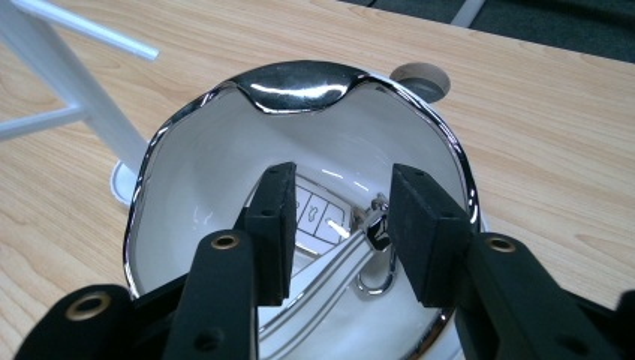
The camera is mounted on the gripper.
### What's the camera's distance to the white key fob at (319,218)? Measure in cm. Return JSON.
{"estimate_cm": 17.1}

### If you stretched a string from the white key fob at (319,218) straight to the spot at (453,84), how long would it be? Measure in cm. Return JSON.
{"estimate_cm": 17.6}

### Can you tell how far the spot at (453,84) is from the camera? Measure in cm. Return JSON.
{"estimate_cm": 26.7}

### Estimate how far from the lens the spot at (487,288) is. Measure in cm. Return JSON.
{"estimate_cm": 6.2}

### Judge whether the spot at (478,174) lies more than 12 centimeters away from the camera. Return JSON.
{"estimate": true}

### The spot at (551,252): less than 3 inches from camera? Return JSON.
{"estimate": false}

